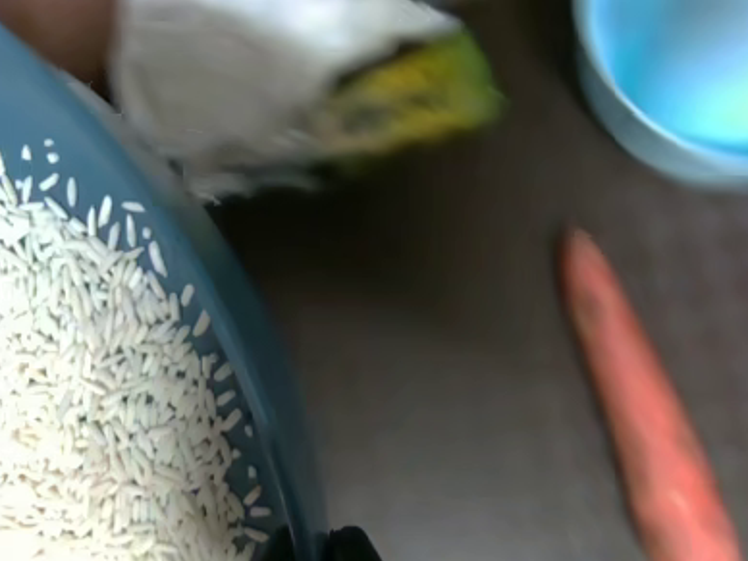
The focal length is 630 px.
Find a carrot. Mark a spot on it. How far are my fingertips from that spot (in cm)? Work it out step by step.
Where the fingertips would meet: at (304, 560), depth ≈ 9.5 cm
Carrot: at (685, 529), depth ≈ 20.5 cm
Forward = object depth - fingertip depth = 20.5 - 9.5 = 11.0 cm
Right of the fingertips ≈ 12.5 cm
Down from the fingertips ≈ 2.9 cm
Distance = sqrt(forward^2 + right^2 + down^2) = sqrt(11.0^2 + 12.5^2 + 2.9^2) = 16.9 cm
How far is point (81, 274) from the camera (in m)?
0.12
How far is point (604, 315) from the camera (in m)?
0.23
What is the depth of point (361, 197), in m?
0.26
